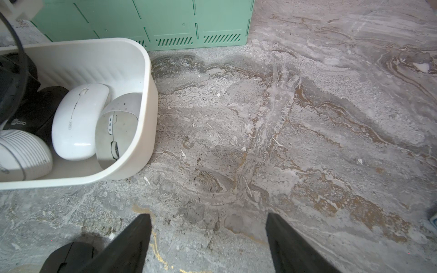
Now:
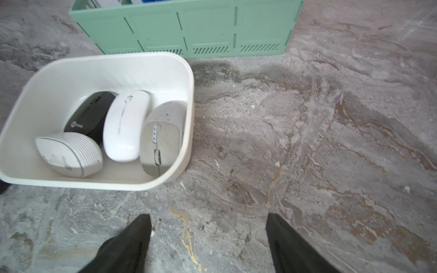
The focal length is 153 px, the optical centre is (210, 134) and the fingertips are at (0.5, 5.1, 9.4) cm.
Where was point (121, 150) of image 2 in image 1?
[74, 147]
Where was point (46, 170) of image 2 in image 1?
out of view
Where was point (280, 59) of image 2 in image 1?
[243, 49]
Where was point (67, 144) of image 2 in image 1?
[2, 142]
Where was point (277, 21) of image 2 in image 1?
[235, 10]
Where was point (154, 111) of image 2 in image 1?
[111, 103]
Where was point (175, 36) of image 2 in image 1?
[134, 26]
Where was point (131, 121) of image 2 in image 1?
[85, 114]
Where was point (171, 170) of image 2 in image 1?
[124, 158]
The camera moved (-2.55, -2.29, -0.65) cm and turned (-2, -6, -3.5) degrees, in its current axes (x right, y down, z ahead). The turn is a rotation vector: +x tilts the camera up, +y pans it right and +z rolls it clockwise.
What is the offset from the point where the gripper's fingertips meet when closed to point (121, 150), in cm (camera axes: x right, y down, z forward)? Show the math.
Same point in image 1: (74, 147)
Lens distortion: small
Without the rotation = (74, 147) rotated by (2, 6, 3.5) degrees = (100, 134)
Parallax in x = 100 - 121 = -21 px
Pixels from centre = 100 - 210 = -110 px
Depth = (focal length · move right - pixels from centre · move ahead) / parallax = (153 · (-2.55) - (-110) · (-0.65)) / (-21) = (-390.15 - 71.5) / (-21) = -461.65 / (-21) = 22.0 cm
Right of the camera = (x - centre x) · depth / focal length = (121 - 210) · 22.0 / 153 = -12.8 cm
Down from the camera = (y - centre y) · depth / focal length = (150 - 134) · 22.0 / 153 = 2.3 cm
Offset = (right, down, depth) - fingertips = (-12.8, 2.3, 22.0) - (0.5, 5.1, 9.4) = (-13.3, -2.8, 12.6) cm
Between the fingers? no
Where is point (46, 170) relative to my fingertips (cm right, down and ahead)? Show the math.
Same point in image 1: out of view, so can't triangulate
Depth by eye ≈ 20.7 cm
Right of the camera ≈ -22.2 cm
Down from the camera ≈ 4.6 cm
Offset = (right, down, depth) - fingertips = (-22.2, 4.6, 20.7) - (0.5, 5.1, 9.4) = (-22.7, -0.5, 11.3) cm
Between the fingers? no
